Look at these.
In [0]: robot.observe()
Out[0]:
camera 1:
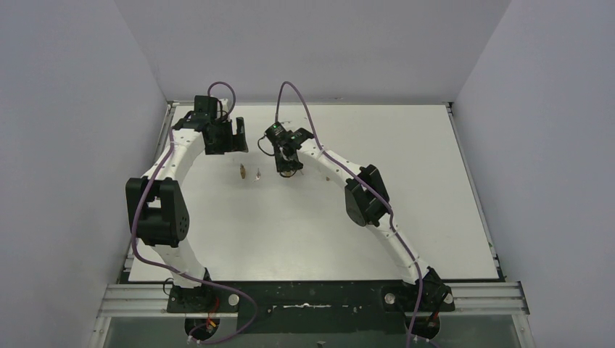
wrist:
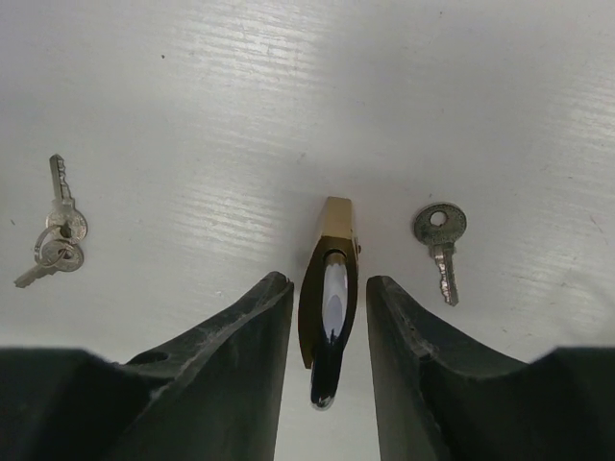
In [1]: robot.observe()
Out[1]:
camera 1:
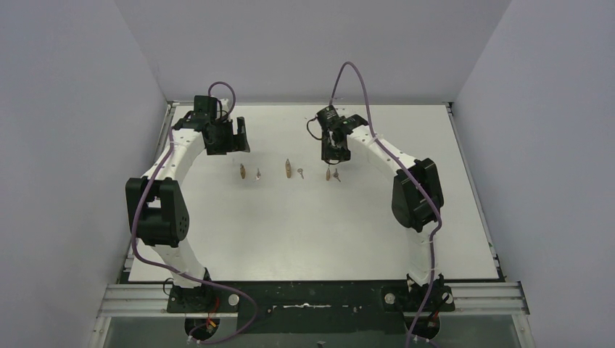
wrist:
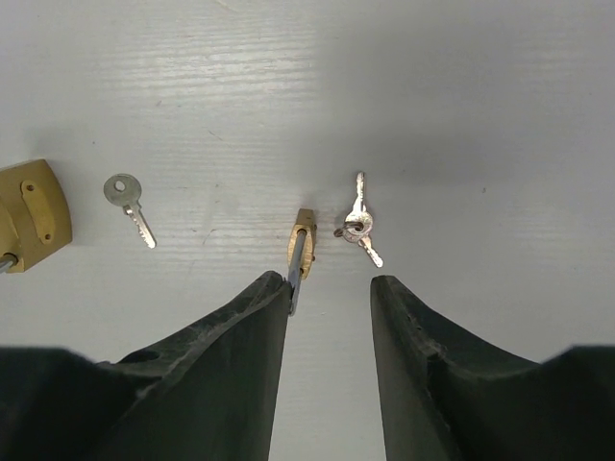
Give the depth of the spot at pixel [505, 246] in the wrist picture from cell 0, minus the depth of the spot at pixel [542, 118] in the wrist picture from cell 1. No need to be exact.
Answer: -0.05 m
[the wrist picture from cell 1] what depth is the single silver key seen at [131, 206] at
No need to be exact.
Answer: 0.23 m
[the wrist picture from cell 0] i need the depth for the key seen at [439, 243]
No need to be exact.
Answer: 0.16 m
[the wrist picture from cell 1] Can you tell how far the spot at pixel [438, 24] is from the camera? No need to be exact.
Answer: 0.19 m
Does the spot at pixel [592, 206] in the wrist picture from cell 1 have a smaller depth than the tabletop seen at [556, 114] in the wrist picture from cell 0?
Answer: no
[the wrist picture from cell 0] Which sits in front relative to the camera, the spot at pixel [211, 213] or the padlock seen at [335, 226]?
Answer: the padlock seen at [335, 226]
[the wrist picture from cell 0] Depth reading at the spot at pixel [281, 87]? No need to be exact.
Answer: 0.14 m
